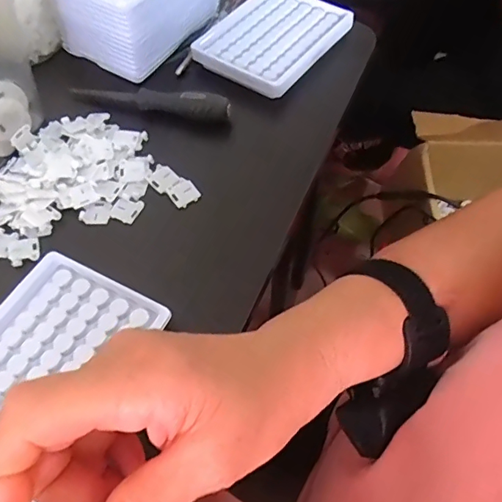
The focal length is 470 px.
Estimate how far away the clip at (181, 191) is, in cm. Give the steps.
Opposite edges: (179, 178), (197, 201)
True size across the view ≈ 2.2 cm
Apparent size = sqrt((197 - 179)^2 + (201 - 178)^2) = 29 px
Depth = focal length * true size / apparent size = 470 * 2.2 / 29 = 35.7 cm
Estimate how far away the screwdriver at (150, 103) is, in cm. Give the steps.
Opposite edges: (69, 91), (230, 108)
True size across the view ≈ 13.6 cm
Apparent size = sqrt((230 - 69)^2 + (108 - 91)^2) = 162 px
Depth = focal length * true size / apparent size = 470 * 13.6 / 162 = 39.5 cm
